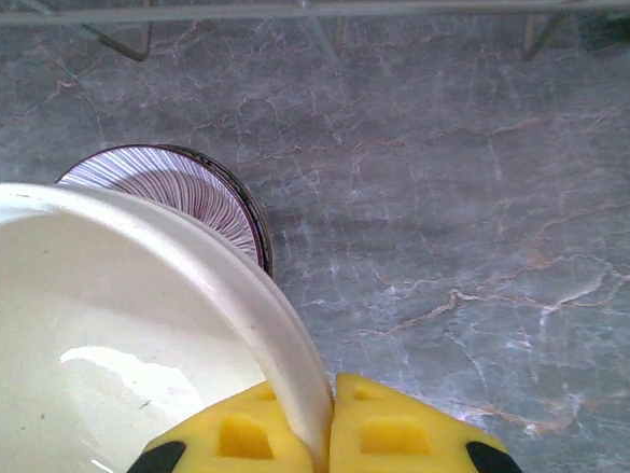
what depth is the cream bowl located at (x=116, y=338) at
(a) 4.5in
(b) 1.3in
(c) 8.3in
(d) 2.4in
(a)

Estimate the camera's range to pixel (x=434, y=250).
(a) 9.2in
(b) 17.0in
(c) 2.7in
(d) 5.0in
(a)

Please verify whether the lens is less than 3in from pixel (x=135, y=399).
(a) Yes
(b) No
(b)

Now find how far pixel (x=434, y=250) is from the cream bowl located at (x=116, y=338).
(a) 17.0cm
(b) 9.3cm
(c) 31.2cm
(a)

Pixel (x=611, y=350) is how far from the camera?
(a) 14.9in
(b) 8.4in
(b)

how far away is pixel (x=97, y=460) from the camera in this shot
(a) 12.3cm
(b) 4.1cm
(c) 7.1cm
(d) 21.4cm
(a)

